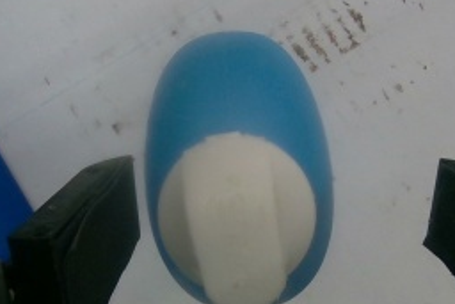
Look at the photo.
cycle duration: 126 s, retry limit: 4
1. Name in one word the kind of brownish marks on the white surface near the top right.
Smudges
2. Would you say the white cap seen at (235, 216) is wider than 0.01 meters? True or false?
True.
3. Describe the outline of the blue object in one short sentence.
It has a rounded, elongated oval outline.
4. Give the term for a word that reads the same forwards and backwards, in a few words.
A palindrome
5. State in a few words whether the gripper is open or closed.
It is open.
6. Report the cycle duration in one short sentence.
The cycle duration is 126 s.
